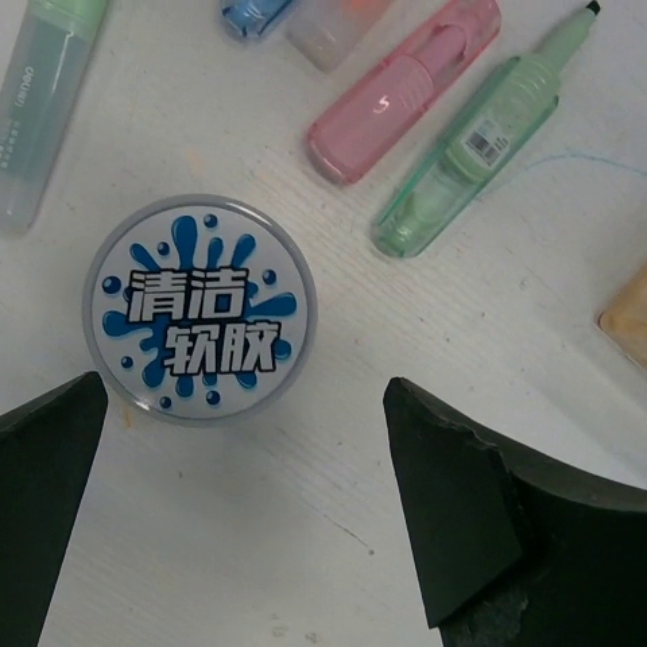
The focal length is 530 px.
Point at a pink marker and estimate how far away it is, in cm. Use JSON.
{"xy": [368, 120], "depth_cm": 19.3}
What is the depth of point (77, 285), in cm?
20.9
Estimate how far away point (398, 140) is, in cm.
20.6
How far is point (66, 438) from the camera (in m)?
0.125
